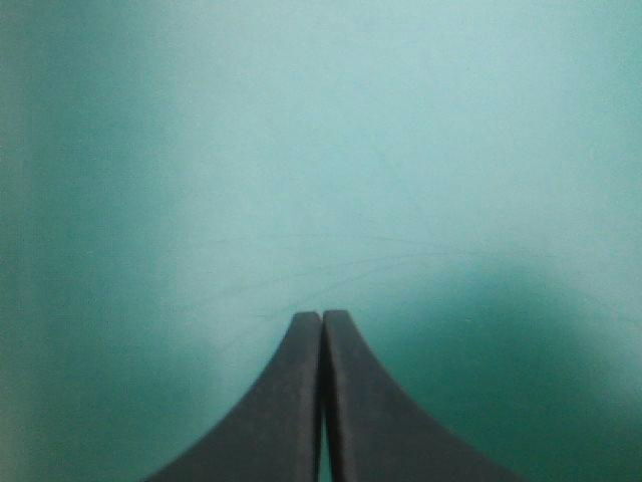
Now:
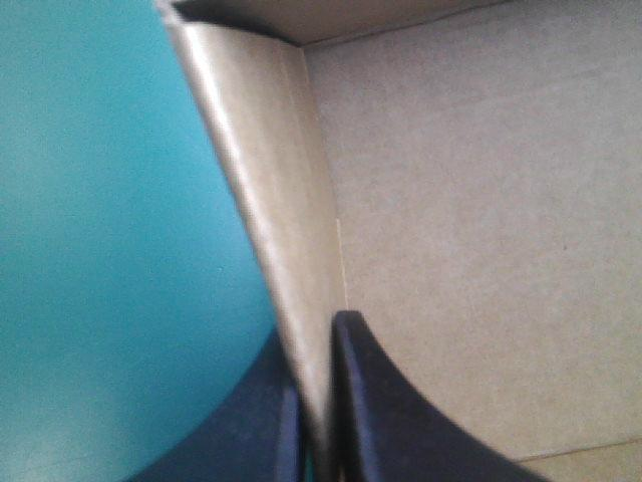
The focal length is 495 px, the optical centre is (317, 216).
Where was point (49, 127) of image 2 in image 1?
[244, 77]
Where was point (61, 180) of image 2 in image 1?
[258, 128]
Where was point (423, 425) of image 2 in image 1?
on the gripper
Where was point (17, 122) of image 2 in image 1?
[215, 68]
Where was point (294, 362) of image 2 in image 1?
moved
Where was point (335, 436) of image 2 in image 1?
on the gripper
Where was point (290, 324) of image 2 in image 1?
moved
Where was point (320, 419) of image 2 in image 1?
moved
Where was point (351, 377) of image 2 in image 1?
on the gripper
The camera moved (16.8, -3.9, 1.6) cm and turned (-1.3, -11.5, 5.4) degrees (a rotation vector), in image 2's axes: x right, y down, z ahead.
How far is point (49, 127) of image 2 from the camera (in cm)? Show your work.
Match in image 1: (244, 77)
Lens distortion: small
Corrected for the turn = (244, 77) rotated by (1.3, 11.5, -5.4) degrees = (330, 69)
Shift in x = 330 - 49 = 281 px
Pixels from centre = 330 - 317 = 13 px
Depth = (focal length · move right - pixels from centre · move ahead) / shift = (495 · 16.8 - 13 · 1.6) / 281 = (8316 - 20.8) / 281 = 8295.2 / 281 = 29.5 cm
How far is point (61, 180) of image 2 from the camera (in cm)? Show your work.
Match in image 1: (258, 128)
Lens distortion: small
Corrected for the turn = (258, 128) rotated by (1.3, 11.5, -5.4) degrees = (349, 118)
Shift in x = 349 - 61 = 288 px
Pixels from centre = 349 - 317 = 32 px
Depth = (focal length · move right - pixels from centre · move ahead) / shift = (495 · 16.8 - 32 · 1.6) / 288 = (8316 - 51.2) / 288 = 8264.8 / 288 = 28.7 cm
